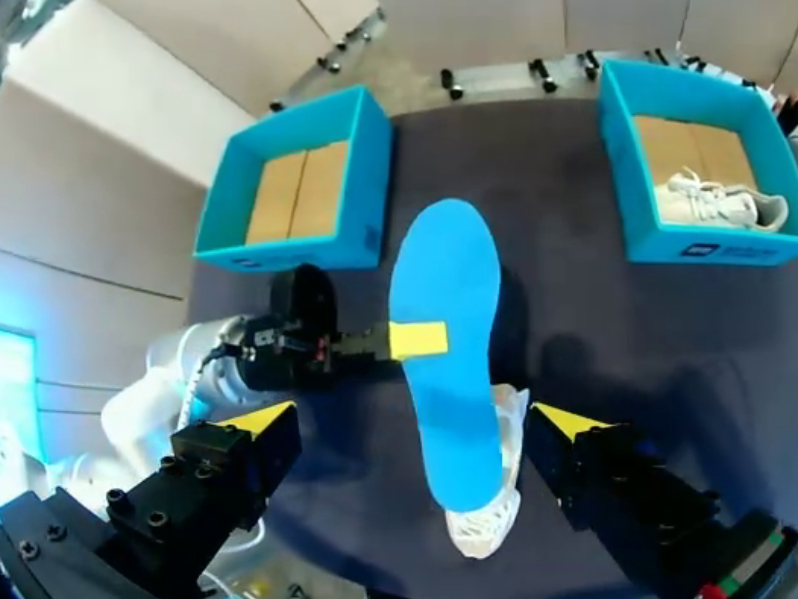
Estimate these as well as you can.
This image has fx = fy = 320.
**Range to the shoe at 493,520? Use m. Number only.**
0.318

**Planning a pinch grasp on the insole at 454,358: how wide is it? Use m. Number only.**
0.068

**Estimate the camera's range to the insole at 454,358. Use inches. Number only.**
8.8

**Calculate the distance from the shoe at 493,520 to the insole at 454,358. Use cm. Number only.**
26.8

